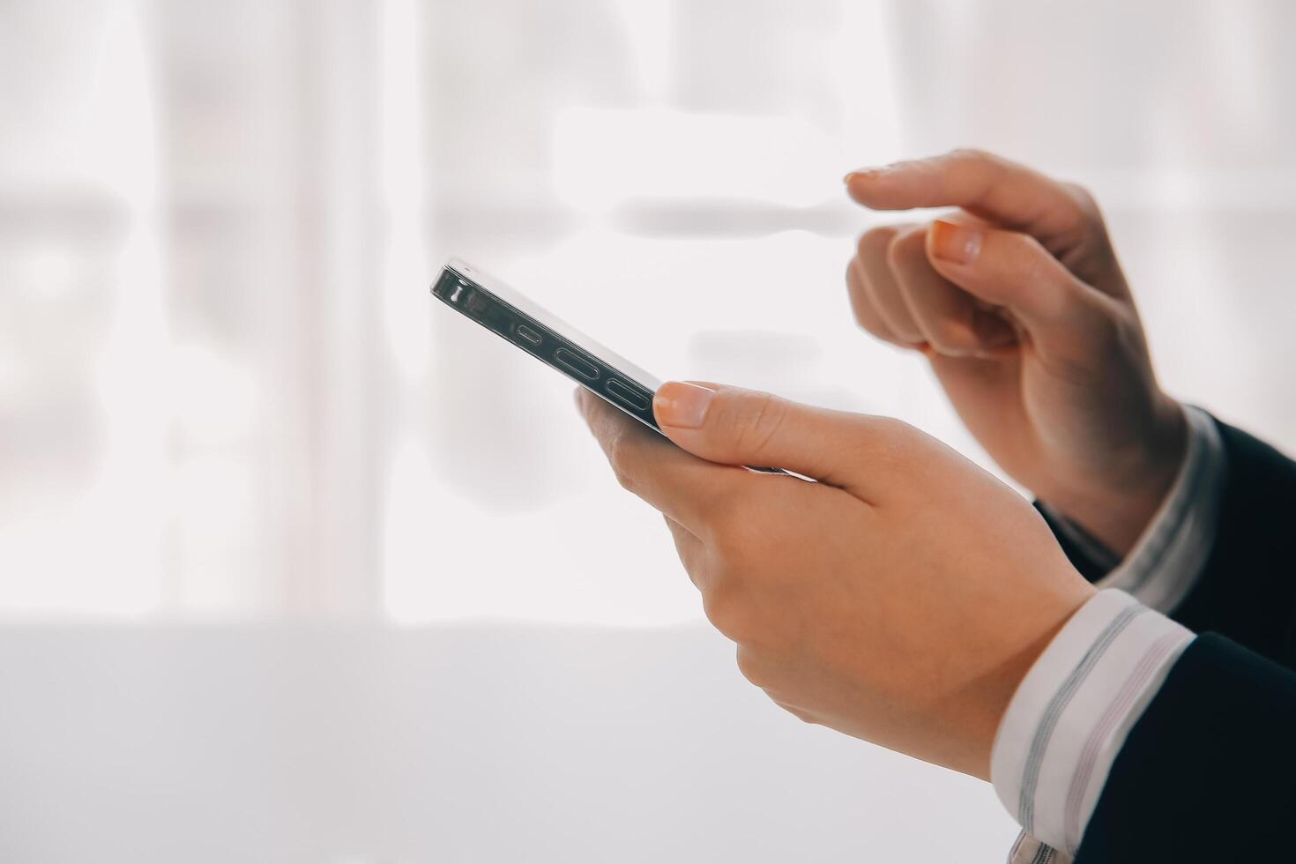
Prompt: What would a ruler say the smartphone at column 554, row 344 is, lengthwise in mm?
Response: 141 mm.

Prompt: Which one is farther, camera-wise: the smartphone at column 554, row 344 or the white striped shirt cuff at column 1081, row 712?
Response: The smartphone.

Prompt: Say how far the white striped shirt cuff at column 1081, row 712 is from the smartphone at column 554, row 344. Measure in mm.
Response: 201 mm.

